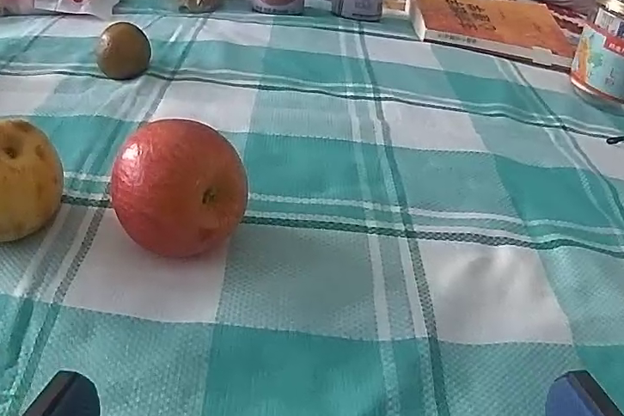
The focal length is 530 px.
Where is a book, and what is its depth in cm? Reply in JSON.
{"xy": [514, 28], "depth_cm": 61.1}
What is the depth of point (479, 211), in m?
0.328
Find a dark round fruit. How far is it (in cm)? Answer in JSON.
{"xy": [122, 48], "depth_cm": 40.1}
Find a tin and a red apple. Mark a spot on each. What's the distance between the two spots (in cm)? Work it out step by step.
Tin: pixel (619, 44), depth ≈ 47.5 cm
Red apple: pixel (180, 187), depth ≈ 23.0 cm
Gap in the image plane ≈ 41.9 cm
Depth gap = 47.5 - 23.0 = 24.5 cm
Distance = √(gap in the image plane² + depth gap²) = √(41.9² + 24.5²) = 48.5 cm
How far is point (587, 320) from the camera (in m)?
0.260
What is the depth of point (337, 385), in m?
0.215
